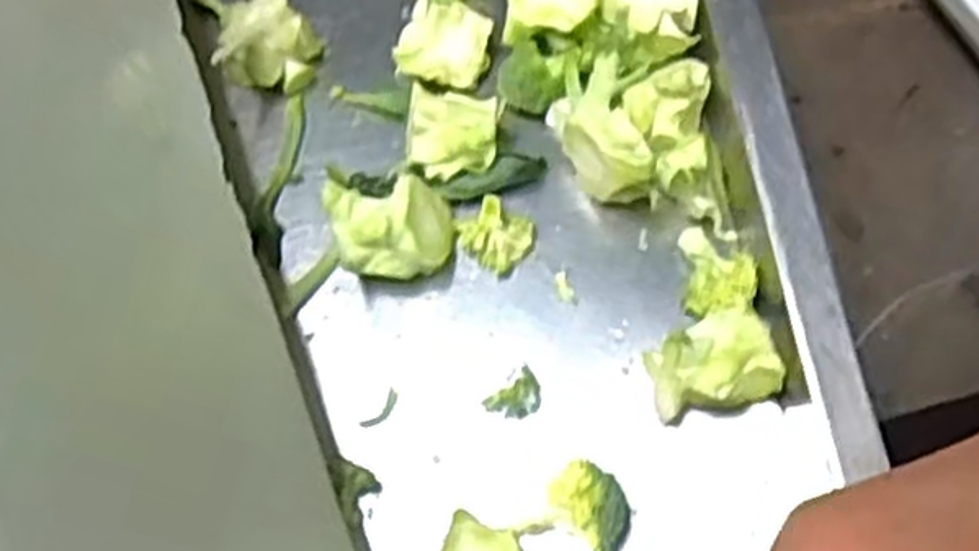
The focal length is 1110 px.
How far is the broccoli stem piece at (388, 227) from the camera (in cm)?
45.9
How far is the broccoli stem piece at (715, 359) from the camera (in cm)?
44.1
